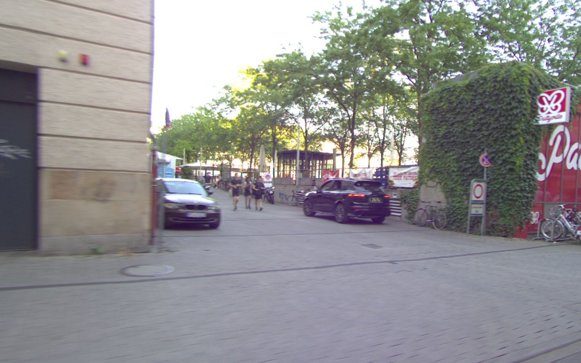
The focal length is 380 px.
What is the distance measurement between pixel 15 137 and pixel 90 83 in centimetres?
160

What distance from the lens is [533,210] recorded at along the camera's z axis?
12292mm

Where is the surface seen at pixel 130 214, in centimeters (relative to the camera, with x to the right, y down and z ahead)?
(-296, 59, 726)

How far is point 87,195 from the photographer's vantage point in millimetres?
6967

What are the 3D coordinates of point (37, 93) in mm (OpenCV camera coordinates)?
(-4195, -1393, 6647)

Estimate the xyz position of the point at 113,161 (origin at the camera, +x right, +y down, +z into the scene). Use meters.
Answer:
(-3.23, -0.35, 7.20)

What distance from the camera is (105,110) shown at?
7.10m

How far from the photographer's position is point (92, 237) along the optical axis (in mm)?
6988

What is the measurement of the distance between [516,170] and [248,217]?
9553mm

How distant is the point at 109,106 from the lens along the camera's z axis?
23.4 feet

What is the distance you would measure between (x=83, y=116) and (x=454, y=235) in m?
10.4

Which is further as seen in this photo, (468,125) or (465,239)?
(468,125)

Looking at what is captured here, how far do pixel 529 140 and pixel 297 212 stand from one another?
10.2 meters

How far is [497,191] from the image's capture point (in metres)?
11.7

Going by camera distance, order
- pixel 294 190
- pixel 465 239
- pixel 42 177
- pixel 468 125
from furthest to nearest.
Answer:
pixel 294 190
pixel 468 125
pixel 465 239
pixel 42 177

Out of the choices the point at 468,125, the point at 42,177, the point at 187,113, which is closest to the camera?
the point at 42,177

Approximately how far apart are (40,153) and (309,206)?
11483 millimetres

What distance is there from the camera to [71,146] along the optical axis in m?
6.88

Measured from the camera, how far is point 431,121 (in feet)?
46.9

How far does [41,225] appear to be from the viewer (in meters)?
6.64

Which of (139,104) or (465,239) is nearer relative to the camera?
(139,104)

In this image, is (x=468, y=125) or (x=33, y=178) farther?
(x=468, y=125)

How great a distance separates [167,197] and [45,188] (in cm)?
421
